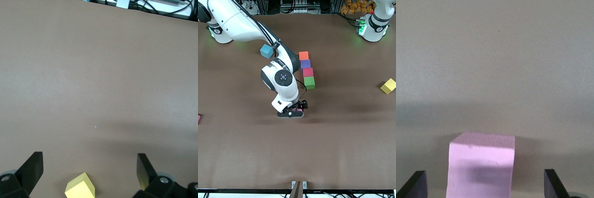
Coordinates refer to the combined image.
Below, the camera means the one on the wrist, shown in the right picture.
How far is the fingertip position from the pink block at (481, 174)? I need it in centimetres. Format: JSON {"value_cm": 2}
